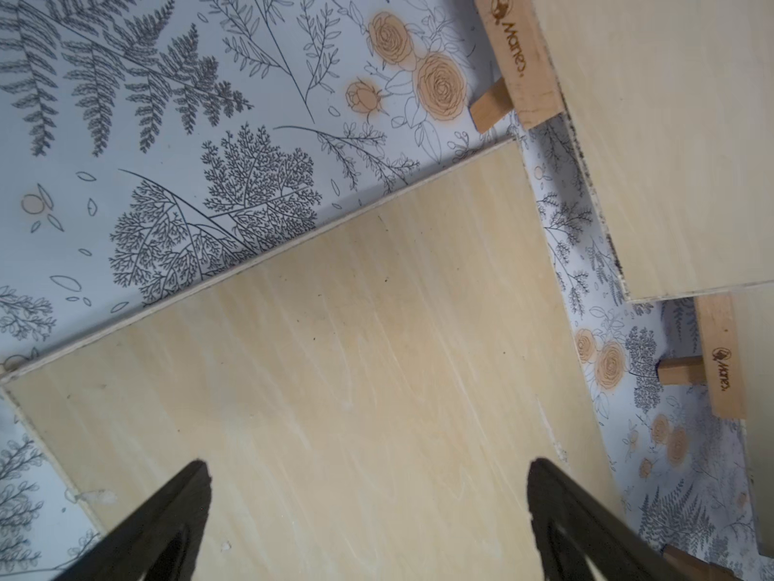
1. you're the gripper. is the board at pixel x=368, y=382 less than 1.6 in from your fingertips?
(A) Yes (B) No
(B) No
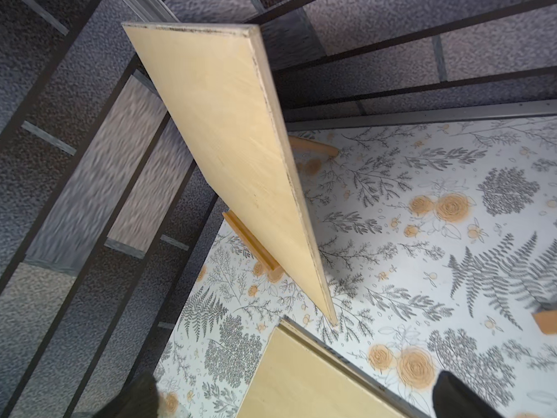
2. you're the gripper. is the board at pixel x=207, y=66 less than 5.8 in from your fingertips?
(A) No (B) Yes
(A) No
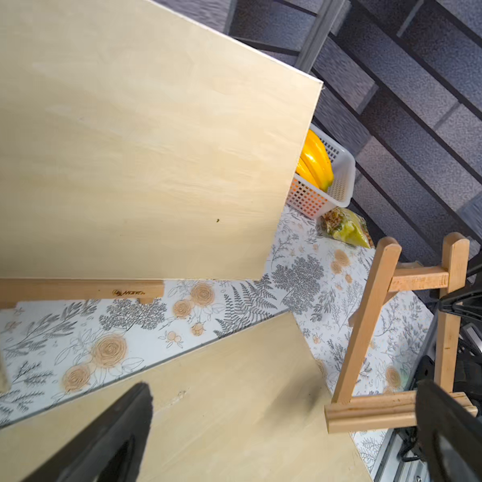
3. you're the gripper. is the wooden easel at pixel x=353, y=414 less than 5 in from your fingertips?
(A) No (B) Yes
(A) No
